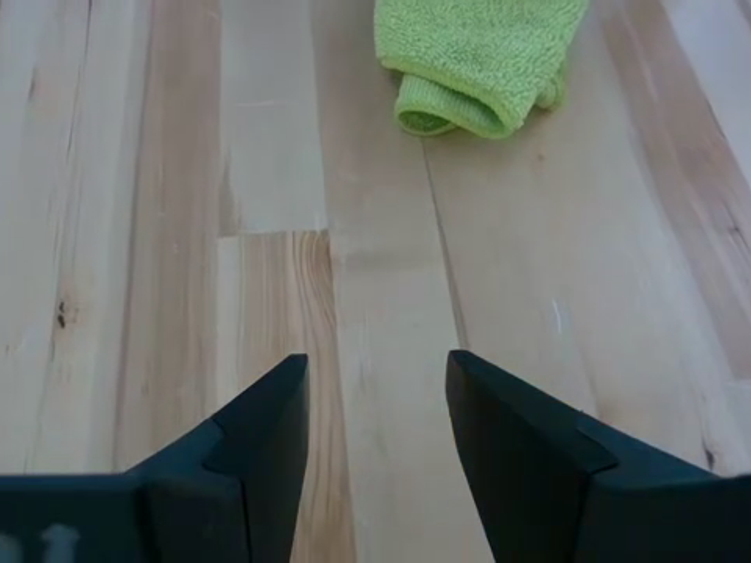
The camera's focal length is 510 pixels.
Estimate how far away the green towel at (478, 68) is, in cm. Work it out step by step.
Physical span ≈ 6.7 cm
Edges: (393, 68), (562, 68)
Apparent span = 562 - 393 = 169 px
Depth = focal length × physical span / apparent span = 510 × 6.7 / 169 = 20.2 cm
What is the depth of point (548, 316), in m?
0.187
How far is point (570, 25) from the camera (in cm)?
20.4
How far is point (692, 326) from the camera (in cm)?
18.5
